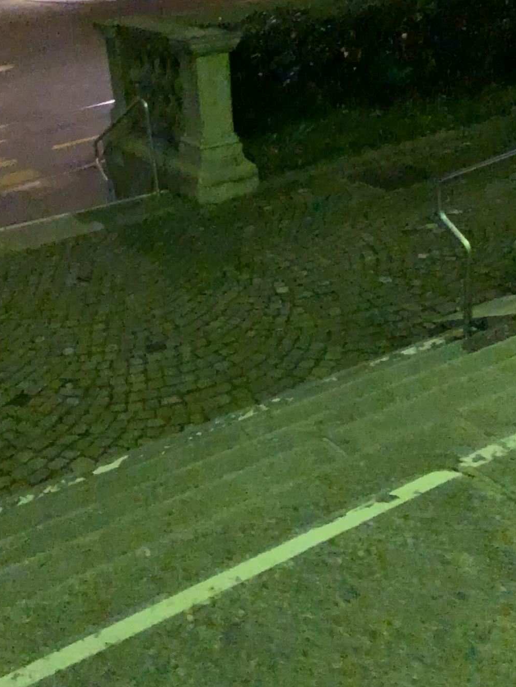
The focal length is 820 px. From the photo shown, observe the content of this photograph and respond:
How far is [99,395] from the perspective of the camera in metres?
4.43

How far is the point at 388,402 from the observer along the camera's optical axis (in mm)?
3268

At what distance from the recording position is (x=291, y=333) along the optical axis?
15.9 feet

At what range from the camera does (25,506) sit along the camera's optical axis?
3.30m

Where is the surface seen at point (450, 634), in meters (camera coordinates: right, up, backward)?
(0.41, -0.61, -1.79)

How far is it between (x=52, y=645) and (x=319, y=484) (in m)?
0.97

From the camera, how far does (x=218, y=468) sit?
3.09 meters

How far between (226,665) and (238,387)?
264 centimetres

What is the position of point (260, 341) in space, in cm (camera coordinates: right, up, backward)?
(2, 1, -482)

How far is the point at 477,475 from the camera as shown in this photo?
228 centimetres

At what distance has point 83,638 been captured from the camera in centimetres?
187

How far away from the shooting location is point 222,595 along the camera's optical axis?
196cm

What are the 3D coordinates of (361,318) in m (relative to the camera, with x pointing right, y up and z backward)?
(0.62, 0.15, -4.90)

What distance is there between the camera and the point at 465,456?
2.43 metres
